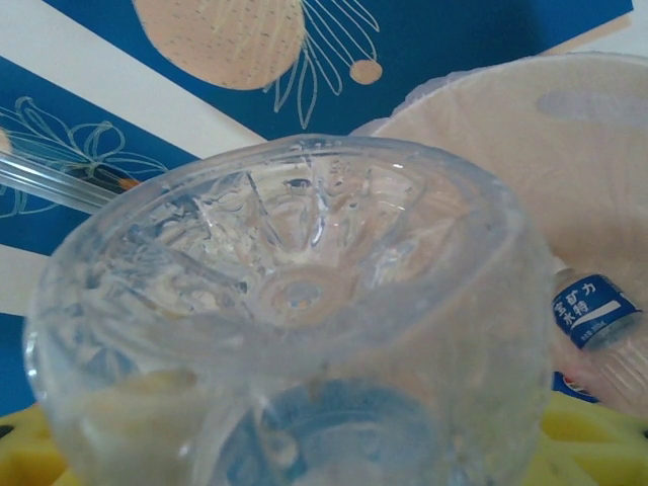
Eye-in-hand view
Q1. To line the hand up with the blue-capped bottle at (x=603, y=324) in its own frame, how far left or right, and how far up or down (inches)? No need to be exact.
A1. It's 10 inches right and 6 inches down.

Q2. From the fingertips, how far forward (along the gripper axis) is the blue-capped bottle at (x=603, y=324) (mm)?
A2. Approx. 210 millimetres.

